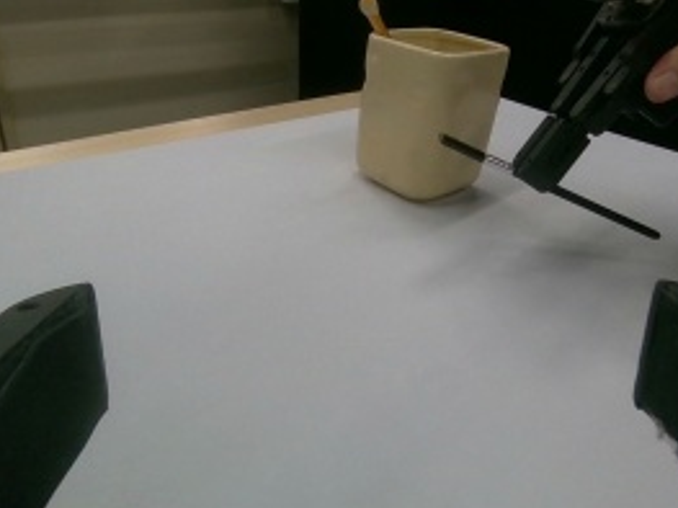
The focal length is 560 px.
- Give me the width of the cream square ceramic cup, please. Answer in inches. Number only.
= 3.8
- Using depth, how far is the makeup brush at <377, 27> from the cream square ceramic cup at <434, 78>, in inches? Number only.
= 2.6
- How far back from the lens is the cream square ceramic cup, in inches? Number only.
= 14.6
